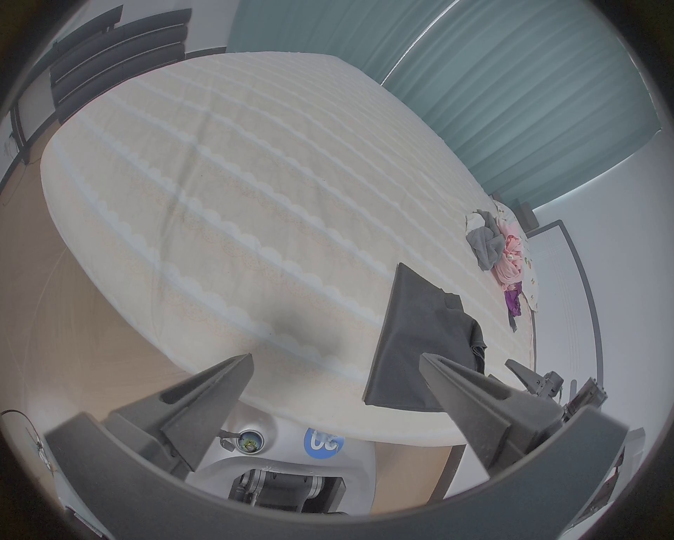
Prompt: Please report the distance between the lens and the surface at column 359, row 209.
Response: Around 29.6 centimeters.

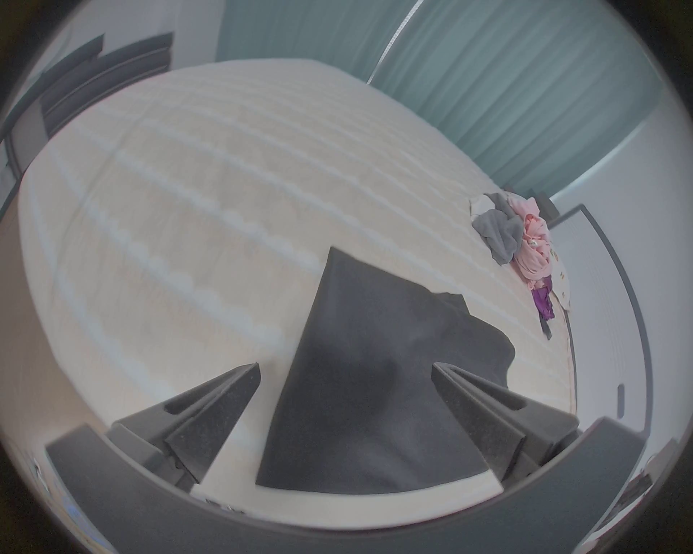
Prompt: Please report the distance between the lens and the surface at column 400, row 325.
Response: Around 17.2 centimeters.

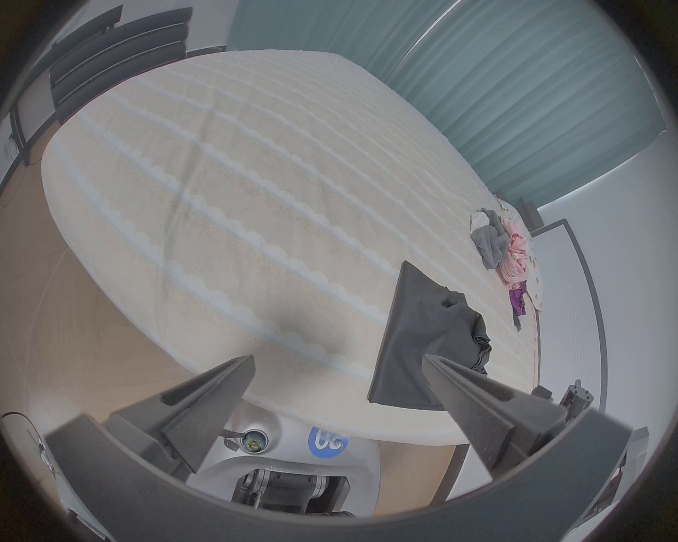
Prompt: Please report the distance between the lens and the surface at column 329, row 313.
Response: Around 21.1 centimeters.

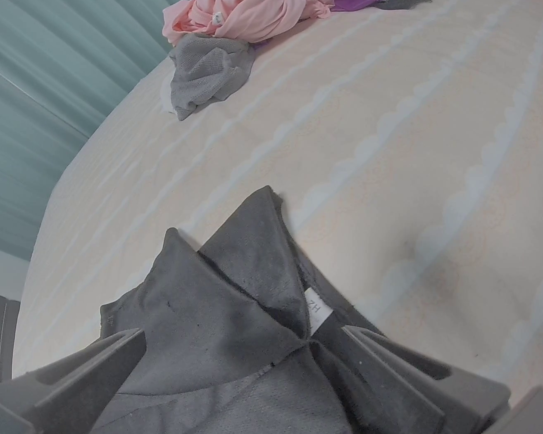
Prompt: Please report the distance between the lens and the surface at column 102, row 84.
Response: Around 95.8 centimeters.

